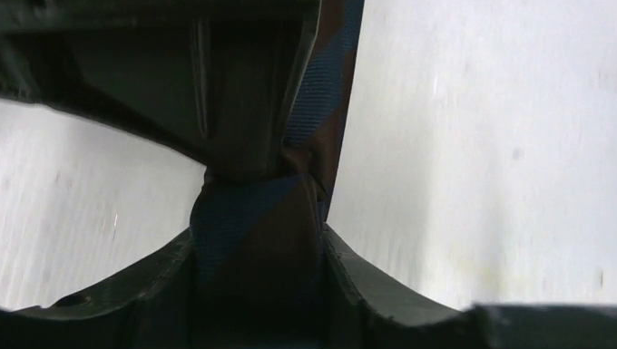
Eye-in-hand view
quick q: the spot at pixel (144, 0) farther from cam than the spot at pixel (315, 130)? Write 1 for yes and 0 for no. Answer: 0
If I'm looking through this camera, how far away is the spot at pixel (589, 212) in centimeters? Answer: 16.7
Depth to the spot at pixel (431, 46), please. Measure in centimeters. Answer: 17.7
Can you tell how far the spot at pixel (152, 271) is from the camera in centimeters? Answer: 8.9
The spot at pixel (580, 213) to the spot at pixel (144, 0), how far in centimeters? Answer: 17.7
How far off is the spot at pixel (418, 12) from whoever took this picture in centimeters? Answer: 18.0
